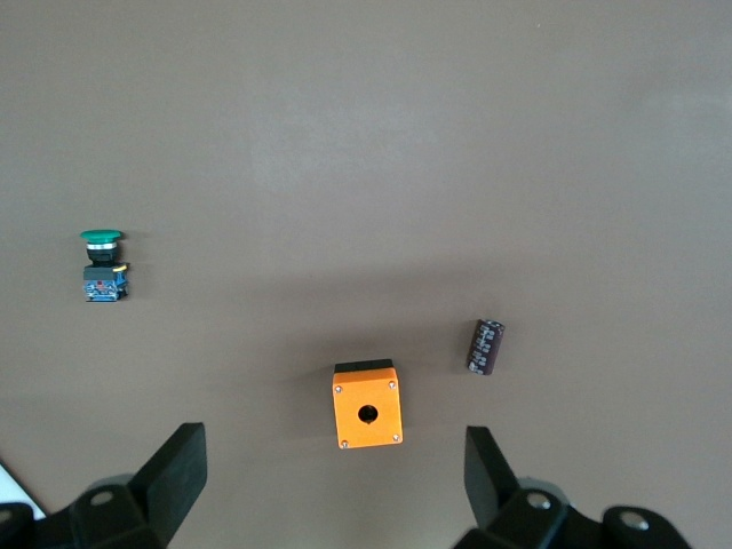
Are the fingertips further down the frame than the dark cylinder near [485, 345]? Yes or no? yes
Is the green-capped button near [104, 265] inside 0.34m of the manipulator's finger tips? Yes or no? no
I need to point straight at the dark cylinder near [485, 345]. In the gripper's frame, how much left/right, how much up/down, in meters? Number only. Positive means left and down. (-0.152, 0.064)
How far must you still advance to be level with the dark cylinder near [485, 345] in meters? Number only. 0.351
